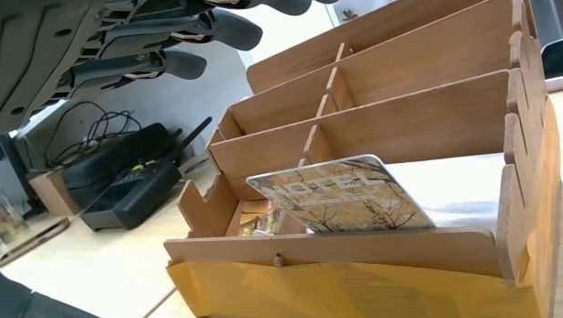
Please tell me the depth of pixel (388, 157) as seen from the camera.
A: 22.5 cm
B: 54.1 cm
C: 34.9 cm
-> A: 22.5 cm
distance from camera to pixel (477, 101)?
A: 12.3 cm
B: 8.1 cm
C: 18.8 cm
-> C: 18.8 cm
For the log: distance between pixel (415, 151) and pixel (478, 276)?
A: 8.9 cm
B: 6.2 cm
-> A: 8.9 cm
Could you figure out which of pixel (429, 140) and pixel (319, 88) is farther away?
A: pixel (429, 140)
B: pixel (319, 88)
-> B: pixel (319, 88)
